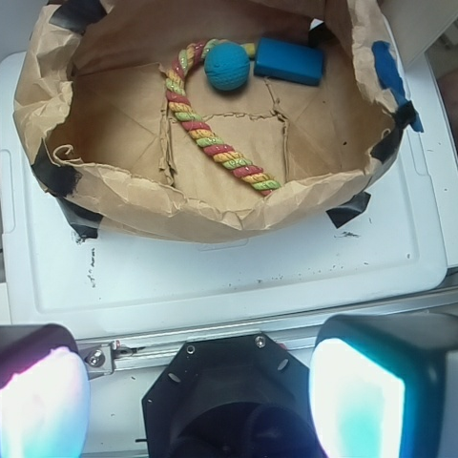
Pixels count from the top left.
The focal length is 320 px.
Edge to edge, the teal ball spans 0.039 metres.
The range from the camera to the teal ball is 0.260 metres.
